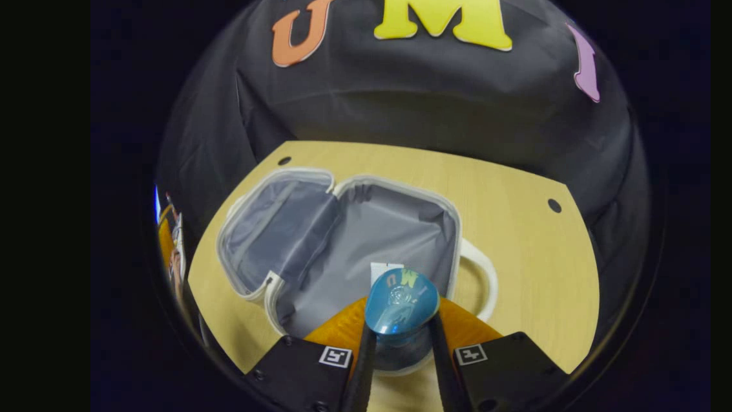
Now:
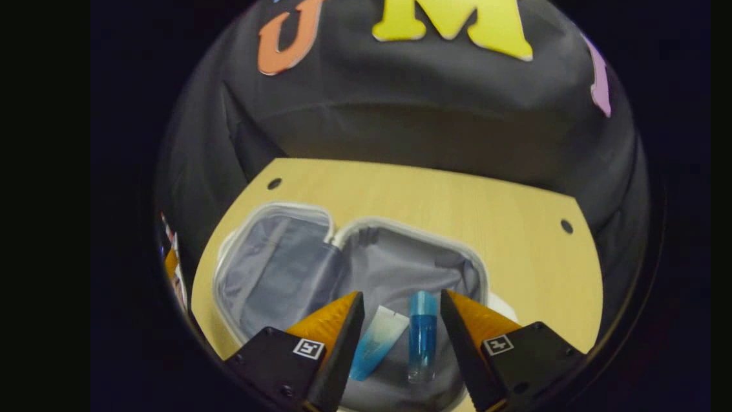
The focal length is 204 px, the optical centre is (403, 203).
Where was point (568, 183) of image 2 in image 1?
[557, 168]
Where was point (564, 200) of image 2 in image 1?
[553, 183]
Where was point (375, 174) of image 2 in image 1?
[375, 153]
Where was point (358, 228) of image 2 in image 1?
[354, 184]
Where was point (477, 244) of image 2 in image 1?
[460, 210]
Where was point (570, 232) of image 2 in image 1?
[558, 211]
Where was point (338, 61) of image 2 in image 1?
[345, 55]
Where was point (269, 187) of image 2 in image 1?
[279, 163]
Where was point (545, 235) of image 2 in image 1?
[531, 211]
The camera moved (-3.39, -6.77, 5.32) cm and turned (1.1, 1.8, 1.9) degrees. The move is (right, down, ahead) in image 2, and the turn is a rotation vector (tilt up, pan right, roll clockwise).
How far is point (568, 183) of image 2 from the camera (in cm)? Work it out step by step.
Same point in image 1: (557, 168)
Lens distortion: too large to triangulate
Estimated depth ≈ 43.3 cm
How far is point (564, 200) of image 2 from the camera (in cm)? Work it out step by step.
Same point in image 1: (553, 183)
Lens distortion: too large to triangulate
Estimated depth ≈ 43.4 cm
